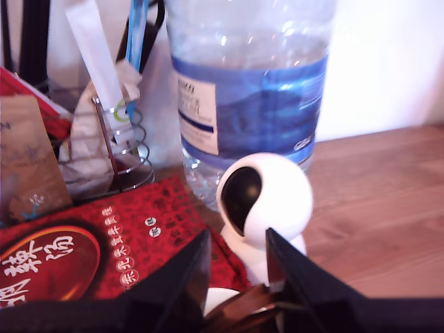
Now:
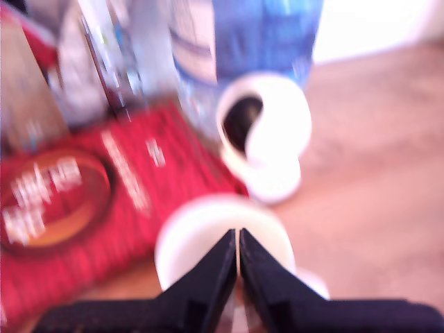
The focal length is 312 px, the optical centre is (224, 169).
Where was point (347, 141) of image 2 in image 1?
[355, 221]
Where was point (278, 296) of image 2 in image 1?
on the gripper
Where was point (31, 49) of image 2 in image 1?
[44, 123]
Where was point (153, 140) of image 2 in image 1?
[152, 212]
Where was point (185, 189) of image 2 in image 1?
hidden
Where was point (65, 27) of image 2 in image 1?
[80, 105]
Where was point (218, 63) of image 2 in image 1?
[220, 143]
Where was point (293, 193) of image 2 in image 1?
hidden
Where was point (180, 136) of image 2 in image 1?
[180, 209]
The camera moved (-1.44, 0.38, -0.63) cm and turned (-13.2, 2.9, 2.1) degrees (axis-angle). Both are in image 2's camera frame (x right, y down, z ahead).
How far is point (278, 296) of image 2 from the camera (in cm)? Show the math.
In image 1: it moves with the camera, so can't triangulate
Estimated depth ≈ 7.6 cm
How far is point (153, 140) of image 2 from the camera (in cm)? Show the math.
In image 1: (152, 212)
Lens distortion: small
Without the rotation = (152, 212) rotated by (13.2, -2.9, -2.1) degrees = (136, 143)
Shift in x = 136 − 153 = -17 px
Pixels from centre = 136 − 224 = -88 px
Depth = (focal length × move right − pixels from centre × move ahead) / shift = (312 × (-1.44) − (-88) × (-0.63)) / (-17) = (-449.28 − 55.44) / (-17) = -504.72 / (-17) = 29.7 cm
